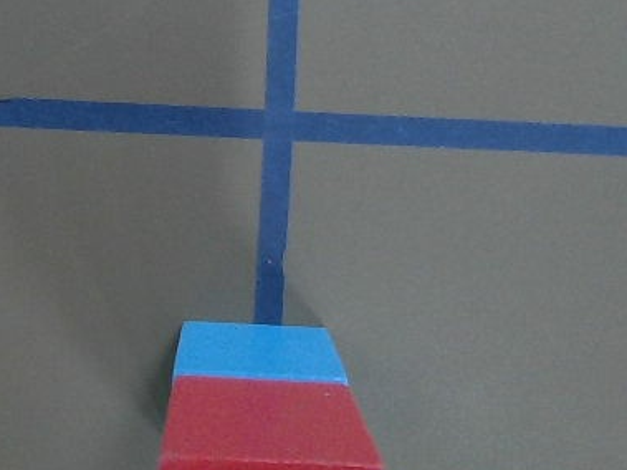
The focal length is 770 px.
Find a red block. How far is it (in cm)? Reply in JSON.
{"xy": [232, 427], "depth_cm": 18.7}
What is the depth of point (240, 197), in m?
0.261
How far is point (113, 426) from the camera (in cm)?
26.9
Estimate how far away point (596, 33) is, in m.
0.256
